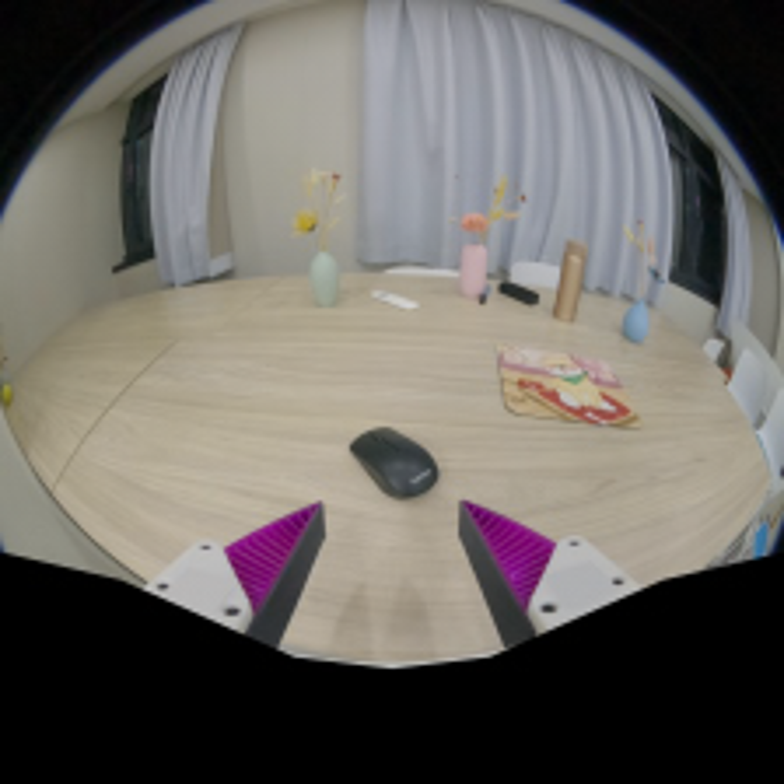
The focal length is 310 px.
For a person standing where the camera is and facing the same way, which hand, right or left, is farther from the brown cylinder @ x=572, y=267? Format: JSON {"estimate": "left"}
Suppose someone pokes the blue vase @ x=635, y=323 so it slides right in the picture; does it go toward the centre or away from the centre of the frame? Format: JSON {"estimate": "away from the centre"}
